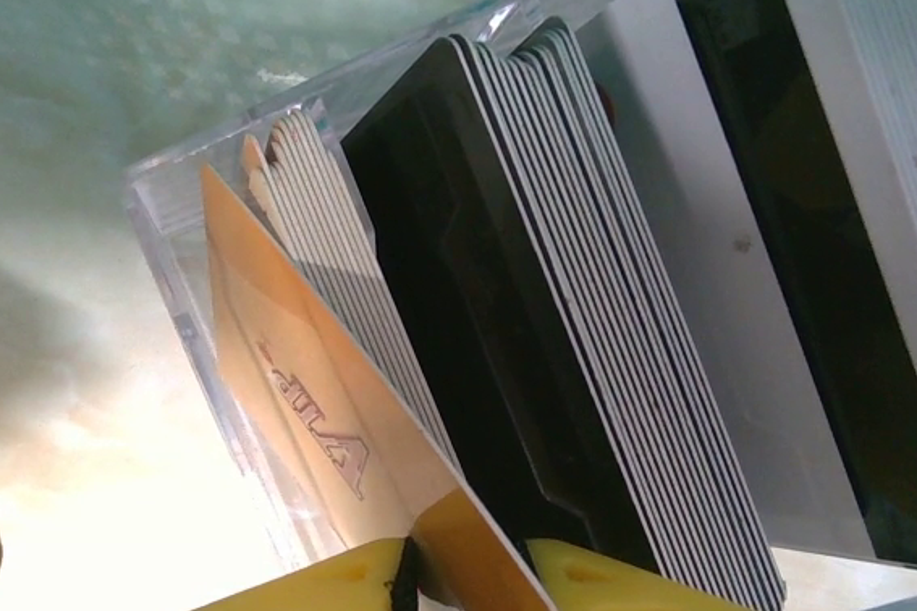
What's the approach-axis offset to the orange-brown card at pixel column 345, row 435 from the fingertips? 1.0cm
